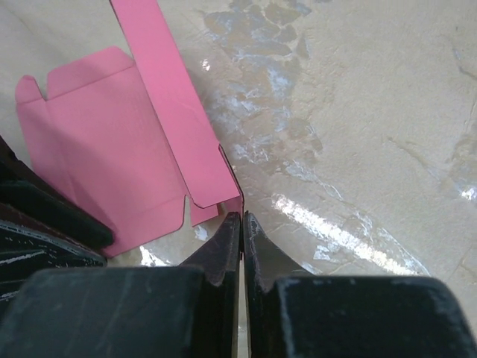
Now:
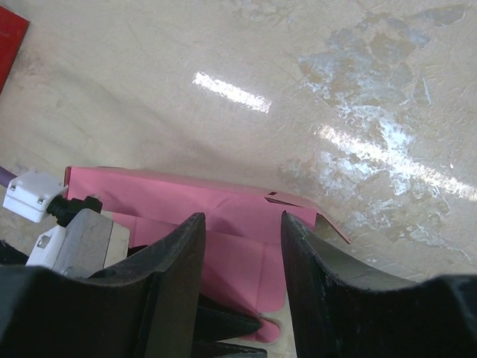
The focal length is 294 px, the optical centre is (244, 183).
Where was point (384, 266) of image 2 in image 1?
[259, 200]
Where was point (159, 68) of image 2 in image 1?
[81, 11]
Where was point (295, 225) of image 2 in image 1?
on the gripper
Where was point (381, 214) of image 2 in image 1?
[261, 148]
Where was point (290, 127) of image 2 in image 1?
[187, 67]
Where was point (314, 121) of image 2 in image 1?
[210, 64]
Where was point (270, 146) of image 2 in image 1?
hidden
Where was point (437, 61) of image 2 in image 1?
[316, 27]
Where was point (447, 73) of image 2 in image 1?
[324, 36]
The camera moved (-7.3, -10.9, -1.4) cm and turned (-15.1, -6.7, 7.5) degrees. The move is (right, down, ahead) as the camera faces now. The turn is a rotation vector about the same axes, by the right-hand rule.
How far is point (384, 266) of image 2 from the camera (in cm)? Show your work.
Match in image 1: (259, 200)
Lens distortion: small
Without the rotation = (259, 200) rotated by (15.1, 6.7, -7.5) degrees = (292, 117)
Shift in y = 117 - 266 = -149 px
Pixels from centre = 117 - 183 = -66 px
Depth = (focal length × move down - pixels from centre × move ahead) / shift = (294 × (-10.9) - (-66) × (-1.4)) / (-149) = (-3204.6 - 92.4) / (-149) = -3297 / (-149) = 22.1 cm
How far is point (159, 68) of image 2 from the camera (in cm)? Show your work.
Match in image 1: (81, 11)
Lens distortion: small
Without the rotation = (81, 11) rotated by (15.1, 6.7, -7.5) degrees = (67, -71)
Shift in y = -71 - 68 = -139 px
Pixels from centre = -71 - 183 = -254 px
Depth = (focal length × move down - pixels from centre × move ahead) / shift = (294 × (-10.9) - (-254) × (-1.4)) / (-139) = (-3204.6 - 355.6) / (-139) = -3560.2 / (-139) = 25.6 cm
